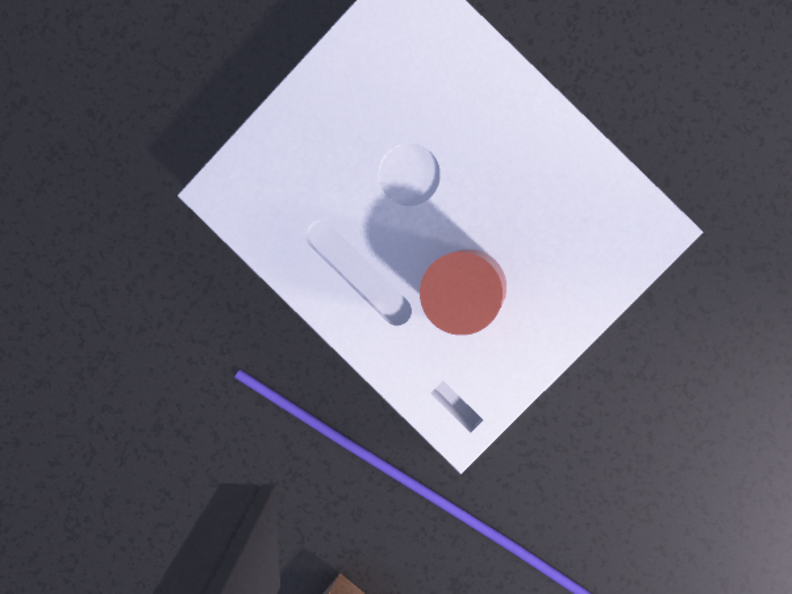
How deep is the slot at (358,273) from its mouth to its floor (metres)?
0.007

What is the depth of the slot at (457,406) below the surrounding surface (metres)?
0.015

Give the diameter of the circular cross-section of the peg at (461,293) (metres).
0.034

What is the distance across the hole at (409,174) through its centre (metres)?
0.028

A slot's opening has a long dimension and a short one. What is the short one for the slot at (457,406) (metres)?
0.009

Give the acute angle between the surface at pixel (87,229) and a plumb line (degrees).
90

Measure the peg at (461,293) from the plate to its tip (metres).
0.038

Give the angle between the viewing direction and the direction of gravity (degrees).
11

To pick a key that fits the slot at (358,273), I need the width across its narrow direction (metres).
0.014

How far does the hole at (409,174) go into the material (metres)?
0.004

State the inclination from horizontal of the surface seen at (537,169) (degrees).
0

